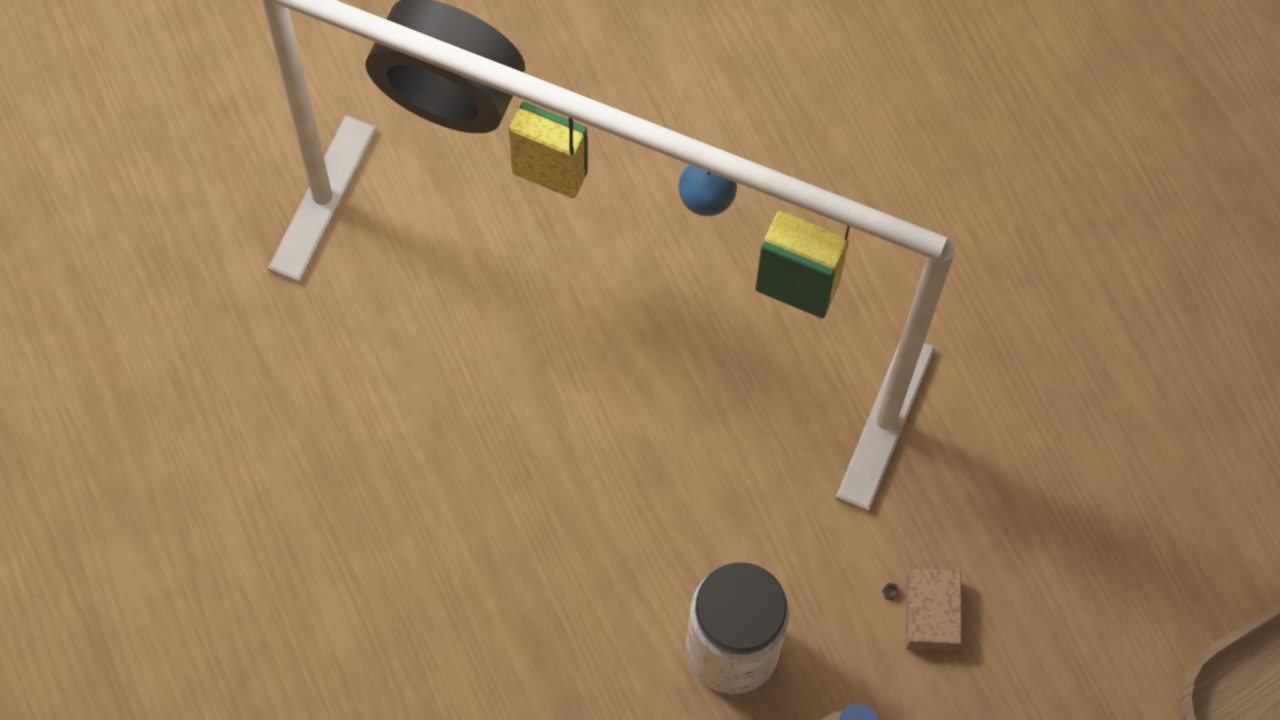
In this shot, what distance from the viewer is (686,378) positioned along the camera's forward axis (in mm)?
2242

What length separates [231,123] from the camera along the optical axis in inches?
91.25

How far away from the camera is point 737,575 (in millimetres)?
2034

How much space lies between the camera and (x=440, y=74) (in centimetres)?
194.0

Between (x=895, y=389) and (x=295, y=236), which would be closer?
(x=895, y=389)

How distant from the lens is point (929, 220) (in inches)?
90.41

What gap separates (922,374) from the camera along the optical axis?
7.333ft

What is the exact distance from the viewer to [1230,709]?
84.55 inches

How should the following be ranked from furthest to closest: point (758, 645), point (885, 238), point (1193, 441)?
point (1193, 441) > point (758, 645) > point (885, 238)

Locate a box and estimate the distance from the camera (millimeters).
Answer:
[933,610], 2147 millimeters

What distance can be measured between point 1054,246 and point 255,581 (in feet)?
2.471

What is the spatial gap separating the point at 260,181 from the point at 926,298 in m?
0.672

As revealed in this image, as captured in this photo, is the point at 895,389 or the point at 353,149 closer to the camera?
the point at 895,389

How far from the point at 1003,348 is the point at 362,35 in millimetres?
665

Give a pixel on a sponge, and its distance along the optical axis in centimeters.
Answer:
(548,150), 198.3 centimeters

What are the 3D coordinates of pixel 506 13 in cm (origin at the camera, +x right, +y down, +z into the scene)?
(-12.1, -31.5, 236.0)

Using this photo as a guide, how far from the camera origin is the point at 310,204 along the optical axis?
227.9 centimetres

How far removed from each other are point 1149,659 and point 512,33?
790 millimetres

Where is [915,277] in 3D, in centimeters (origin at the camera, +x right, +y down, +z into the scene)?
(24.2, -7.2, 227.8)
